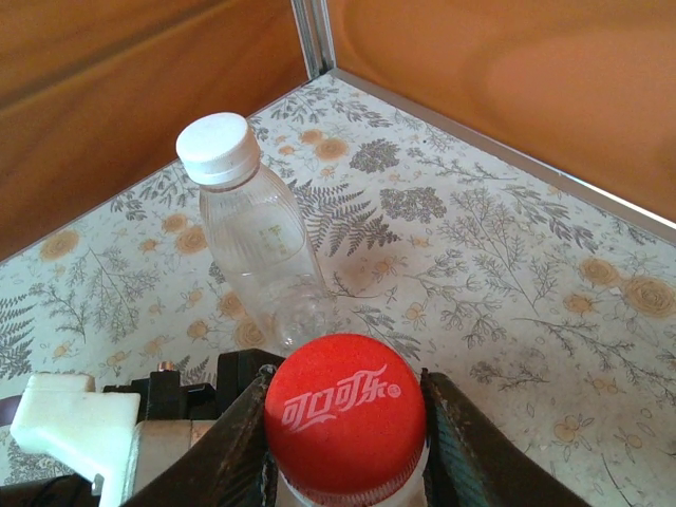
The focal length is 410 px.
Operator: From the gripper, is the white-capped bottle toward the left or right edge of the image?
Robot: left
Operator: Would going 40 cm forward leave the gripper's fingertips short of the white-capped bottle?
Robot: No.
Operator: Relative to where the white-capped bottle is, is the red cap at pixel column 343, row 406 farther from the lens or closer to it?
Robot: closer
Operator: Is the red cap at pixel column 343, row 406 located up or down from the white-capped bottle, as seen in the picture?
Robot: down
